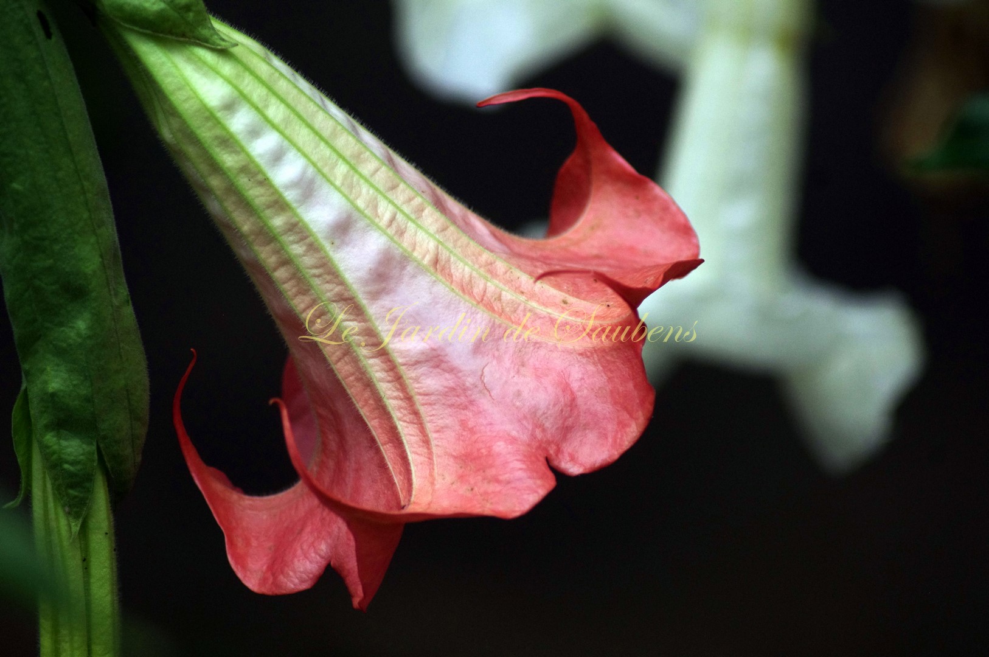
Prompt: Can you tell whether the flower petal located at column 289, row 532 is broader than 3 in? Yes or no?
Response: no

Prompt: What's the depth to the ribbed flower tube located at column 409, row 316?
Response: 14.4 in

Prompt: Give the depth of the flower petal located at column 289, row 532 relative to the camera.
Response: 15.0 in

